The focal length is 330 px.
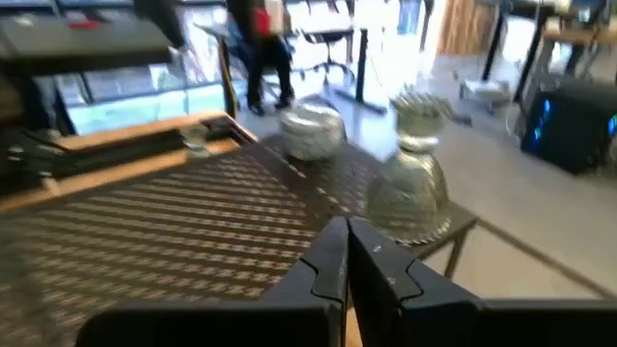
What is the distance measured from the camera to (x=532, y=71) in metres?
2.666

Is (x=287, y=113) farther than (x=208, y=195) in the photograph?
Yes

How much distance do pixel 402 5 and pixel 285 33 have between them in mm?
3019

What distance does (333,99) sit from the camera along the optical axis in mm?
3419

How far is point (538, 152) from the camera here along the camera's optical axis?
7.769ft

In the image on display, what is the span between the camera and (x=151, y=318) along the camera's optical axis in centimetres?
3.5

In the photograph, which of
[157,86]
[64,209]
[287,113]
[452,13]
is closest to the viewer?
[64,209]

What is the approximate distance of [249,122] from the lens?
9.171ft

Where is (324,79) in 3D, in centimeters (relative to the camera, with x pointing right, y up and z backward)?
(18.3, 107.1, -375.4)

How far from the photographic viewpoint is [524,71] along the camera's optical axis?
2882mm

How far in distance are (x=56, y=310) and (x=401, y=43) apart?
528.7 cm

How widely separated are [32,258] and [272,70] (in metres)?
3.032

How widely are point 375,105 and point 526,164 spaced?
4.688 feet

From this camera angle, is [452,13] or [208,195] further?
[452,13]

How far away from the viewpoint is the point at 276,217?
251 mm

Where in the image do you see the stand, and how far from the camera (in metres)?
[254, 221], 0.247 metres

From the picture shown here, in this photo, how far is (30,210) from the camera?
0.260m

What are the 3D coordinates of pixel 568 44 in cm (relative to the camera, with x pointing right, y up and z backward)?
(200.3, 99.6, -245.0)
